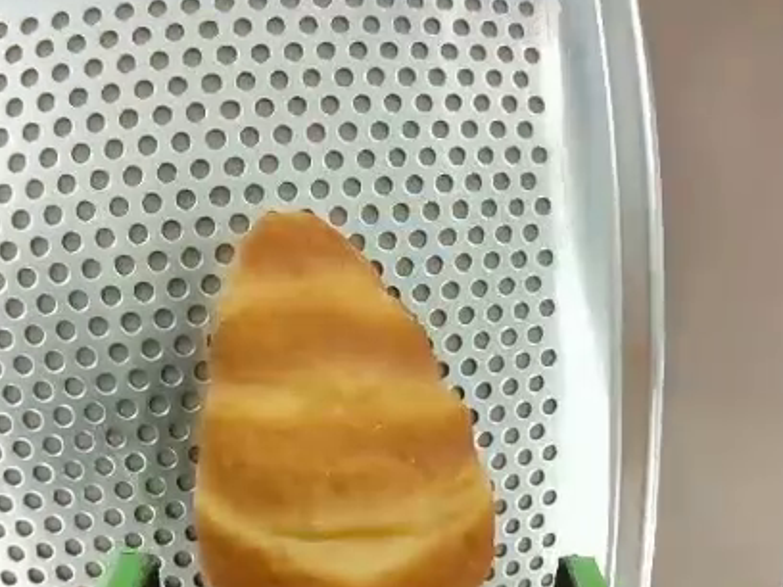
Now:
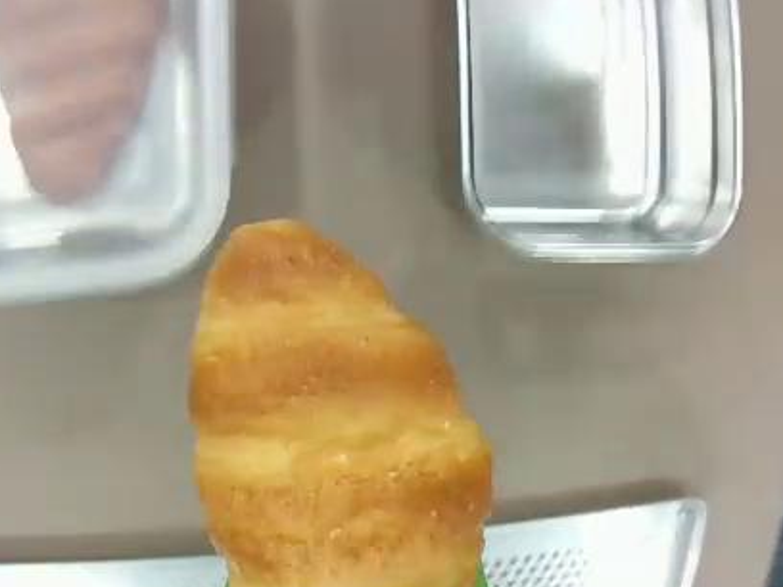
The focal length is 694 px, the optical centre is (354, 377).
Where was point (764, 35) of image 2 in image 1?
out of view
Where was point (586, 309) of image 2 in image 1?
out of view
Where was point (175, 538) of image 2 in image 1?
out of view
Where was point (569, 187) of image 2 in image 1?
out of view
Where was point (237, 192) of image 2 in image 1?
out of view
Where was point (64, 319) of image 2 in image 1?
out of view
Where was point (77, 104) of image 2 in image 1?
out of view
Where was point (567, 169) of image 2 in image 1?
out of view
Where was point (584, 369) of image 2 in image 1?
out of view
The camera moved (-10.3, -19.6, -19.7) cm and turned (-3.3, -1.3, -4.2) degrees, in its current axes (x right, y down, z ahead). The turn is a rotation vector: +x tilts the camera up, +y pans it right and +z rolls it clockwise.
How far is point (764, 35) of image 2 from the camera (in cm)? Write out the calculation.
Same point in image 1: out of view, so can't triangulate
Depth ≈ 29.2 cm
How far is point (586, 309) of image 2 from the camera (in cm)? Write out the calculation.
Same point in image 1: out of view, so can't triangulate
Depth ≈ 31.4 cm
